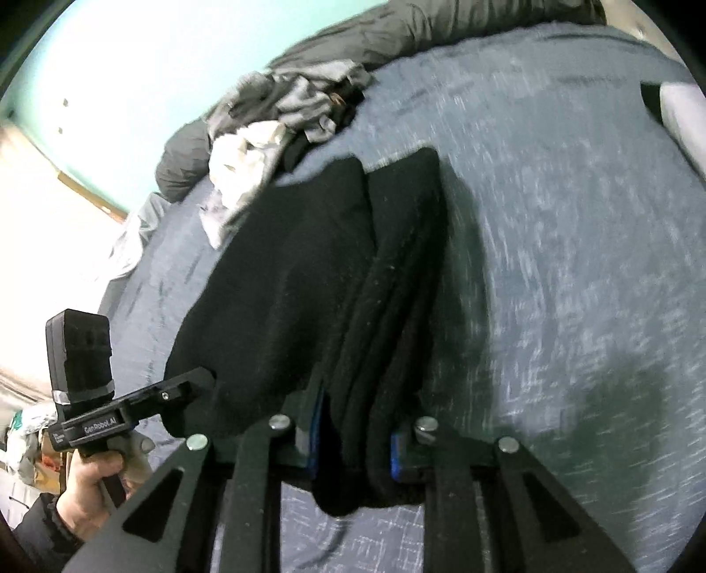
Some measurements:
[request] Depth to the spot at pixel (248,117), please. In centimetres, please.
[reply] Around 41.6 centimetres.
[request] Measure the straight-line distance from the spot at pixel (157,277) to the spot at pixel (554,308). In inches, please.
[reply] Around 33.9 inches.
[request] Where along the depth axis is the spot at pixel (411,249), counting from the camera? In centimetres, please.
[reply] Around 13.2 centimetres.
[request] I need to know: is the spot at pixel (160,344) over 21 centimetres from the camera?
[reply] Yes.
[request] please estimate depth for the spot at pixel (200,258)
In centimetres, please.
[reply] Around 47.0 centimetres.
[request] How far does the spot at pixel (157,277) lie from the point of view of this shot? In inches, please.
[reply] Around 25.3 inches.
